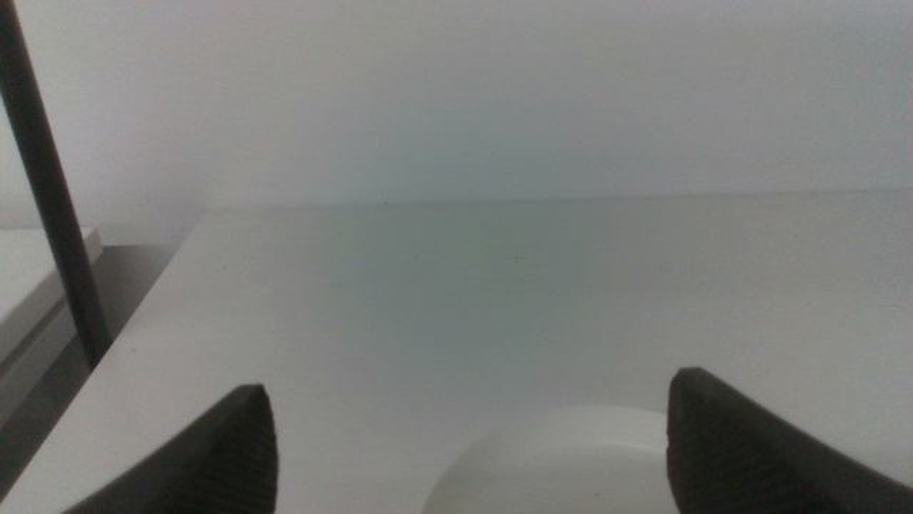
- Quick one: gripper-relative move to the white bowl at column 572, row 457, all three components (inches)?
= right 2.4, then down 6.2, then forward 7.6
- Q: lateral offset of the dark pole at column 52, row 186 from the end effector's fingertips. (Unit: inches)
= left 10.4
